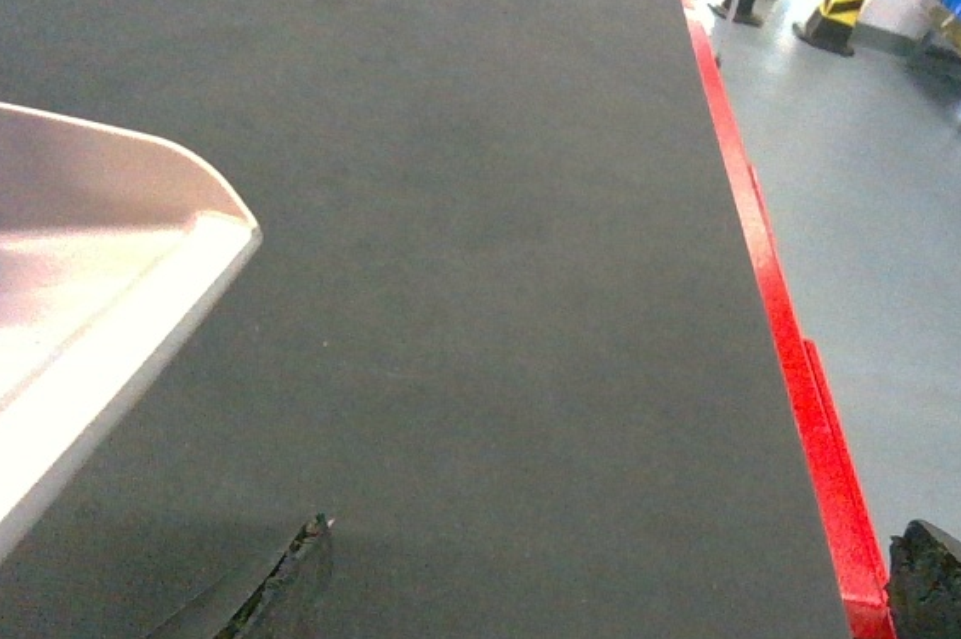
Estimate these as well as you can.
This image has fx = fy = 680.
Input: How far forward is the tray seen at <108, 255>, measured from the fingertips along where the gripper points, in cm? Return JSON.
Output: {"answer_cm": 14.5}
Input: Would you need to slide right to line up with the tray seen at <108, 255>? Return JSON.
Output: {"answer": false}
